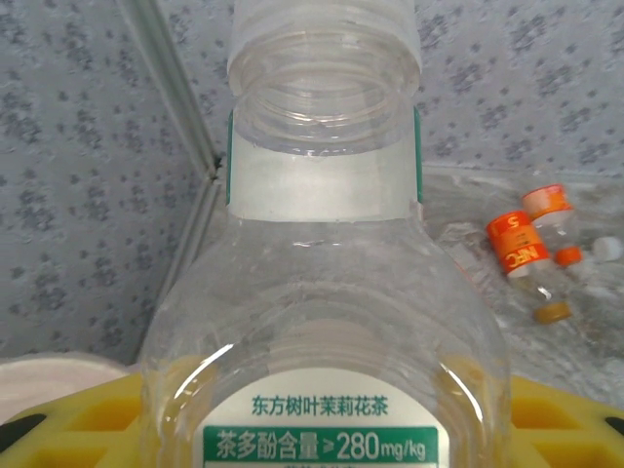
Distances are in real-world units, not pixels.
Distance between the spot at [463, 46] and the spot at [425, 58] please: 1.9 in.
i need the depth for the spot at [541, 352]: 19.1 in.
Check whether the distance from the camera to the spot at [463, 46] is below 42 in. Yep.
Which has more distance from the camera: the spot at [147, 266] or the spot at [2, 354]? The spot at [147, 266].
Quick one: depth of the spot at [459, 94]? 21.8 in.
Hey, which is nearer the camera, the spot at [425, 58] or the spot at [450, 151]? The spot at [425, 58].
